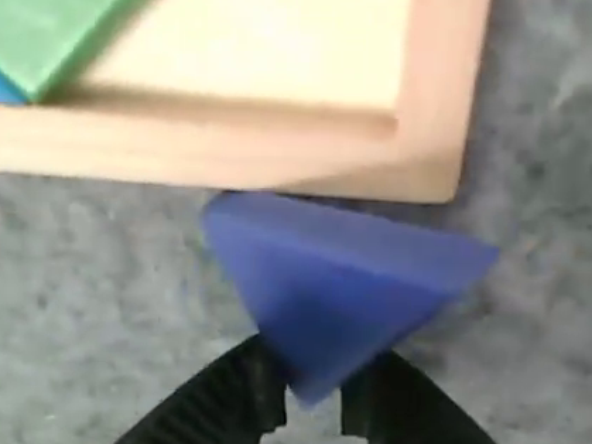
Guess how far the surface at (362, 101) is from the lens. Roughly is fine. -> 0.10 m
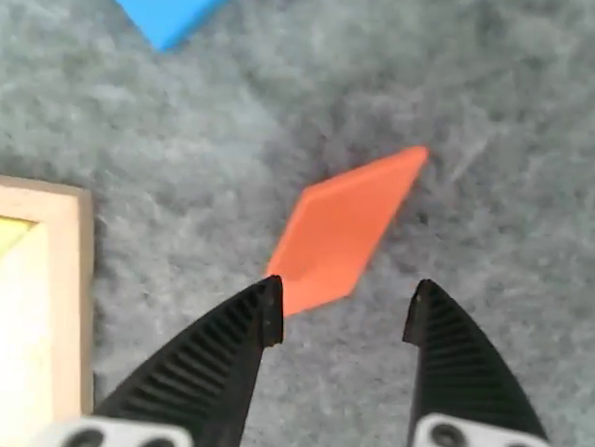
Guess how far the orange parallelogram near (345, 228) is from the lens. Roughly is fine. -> 0.13 m
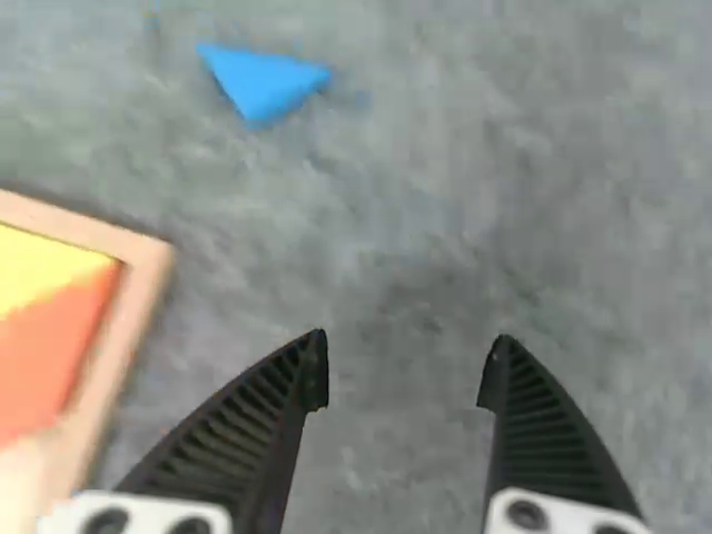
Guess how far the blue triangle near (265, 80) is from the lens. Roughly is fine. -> 0.17 m
